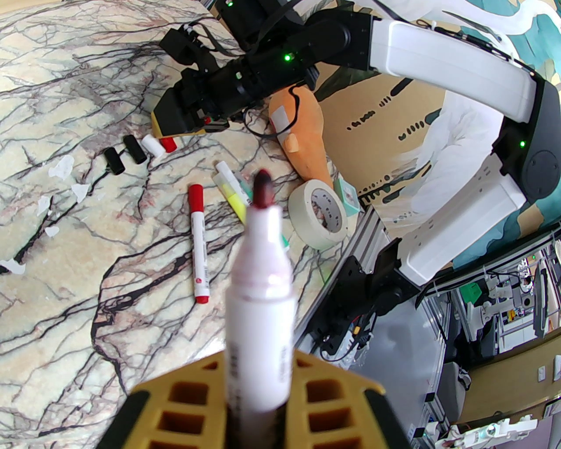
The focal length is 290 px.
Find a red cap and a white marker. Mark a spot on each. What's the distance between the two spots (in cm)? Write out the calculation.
Red cap: at (195, 189), depth: about 35.3 cm
White marker: at (260, 298), depth: about 5.3 cm
Gap across the image: about 8.8 cm
Depth gap = 35.3 - 5.3 = 30.0 cm
Distance = sqrt(gap across the image^2 + depth gap^2) = sqrt(8.8^2 + 30.0^2) = 31.3 cm
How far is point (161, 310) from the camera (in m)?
0.28
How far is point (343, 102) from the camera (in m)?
0.62
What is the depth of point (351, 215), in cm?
56.6
